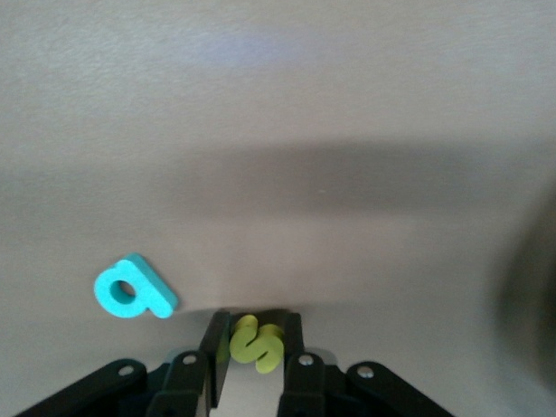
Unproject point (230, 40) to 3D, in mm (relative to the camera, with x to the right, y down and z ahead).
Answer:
(-18, -64, 132)

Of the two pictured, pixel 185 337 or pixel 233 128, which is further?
pixel 185 337

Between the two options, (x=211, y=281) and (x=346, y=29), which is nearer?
(x=346, y=29)

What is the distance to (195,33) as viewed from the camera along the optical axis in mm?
131

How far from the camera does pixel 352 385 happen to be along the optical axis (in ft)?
0.348

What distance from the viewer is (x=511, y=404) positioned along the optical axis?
0.173m

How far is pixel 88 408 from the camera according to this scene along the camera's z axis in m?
0.095

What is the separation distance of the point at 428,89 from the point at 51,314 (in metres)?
0.191

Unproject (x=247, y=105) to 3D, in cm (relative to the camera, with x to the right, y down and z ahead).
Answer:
(-1.2, -4.1, 13.8)

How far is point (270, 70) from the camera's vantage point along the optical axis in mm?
134

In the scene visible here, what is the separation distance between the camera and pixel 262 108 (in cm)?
13.8

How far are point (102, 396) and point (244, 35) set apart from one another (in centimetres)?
12.8

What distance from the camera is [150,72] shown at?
5.29 inches

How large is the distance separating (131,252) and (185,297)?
0.102 ft

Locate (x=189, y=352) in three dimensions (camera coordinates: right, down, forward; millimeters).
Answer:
(-31, 50, 122)

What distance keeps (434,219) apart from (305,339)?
8.1 cm

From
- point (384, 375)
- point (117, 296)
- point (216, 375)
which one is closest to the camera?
point (384, 375)

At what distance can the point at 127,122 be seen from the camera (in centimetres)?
13.9

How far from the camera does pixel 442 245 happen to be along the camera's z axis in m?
0.153

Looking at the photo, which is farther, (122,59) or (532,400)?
(532,400)

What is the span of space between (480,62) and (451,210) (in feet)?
0.196

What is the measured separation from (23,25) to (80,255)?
92mm

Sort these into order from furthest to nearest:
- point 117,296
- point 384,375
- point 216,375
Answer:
point 117,296 → point 216,375 → point 384,375
